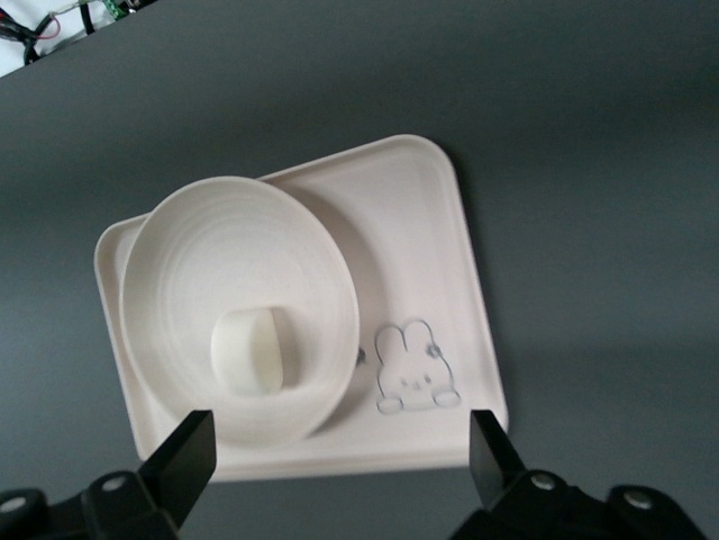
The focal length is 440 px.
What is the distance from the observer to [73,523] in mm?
100

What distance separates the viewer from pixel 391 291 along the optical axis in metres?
0.30

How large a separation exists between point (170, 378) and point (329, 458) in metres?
0.14

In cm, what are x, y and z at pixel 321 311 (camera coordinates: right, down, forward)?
(-2.9, 2.8, 31.5)

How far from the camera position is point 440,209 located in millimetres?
282

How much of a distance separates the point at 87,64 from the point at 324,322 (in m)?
0.29

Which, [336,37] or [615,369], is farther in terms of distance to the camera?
[336,37]

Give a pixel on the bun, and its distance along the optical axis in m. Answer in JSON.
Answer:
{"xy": [253, 352], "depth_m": 0.304}

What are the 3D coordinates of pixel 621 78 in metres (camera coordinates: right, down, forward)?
(0.152, -0.113, 0.252)

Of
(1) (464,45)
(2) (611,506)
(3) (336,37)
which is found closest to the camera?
(2) (611,506)

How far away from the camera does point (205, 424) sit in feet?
0.47

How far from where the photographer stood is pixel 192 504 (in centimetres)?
13.4

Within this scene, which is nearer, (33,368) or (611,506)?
(611,506)

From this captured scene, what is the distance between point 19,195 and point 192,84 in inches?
8.11

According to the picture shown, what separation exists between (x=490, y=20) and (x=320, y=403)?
28.1 cm

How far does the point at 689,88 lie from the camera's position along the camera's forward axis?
0.797 ft

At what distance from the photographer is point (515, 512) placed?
0.309 ft

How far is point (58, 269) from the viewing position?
38.7cm
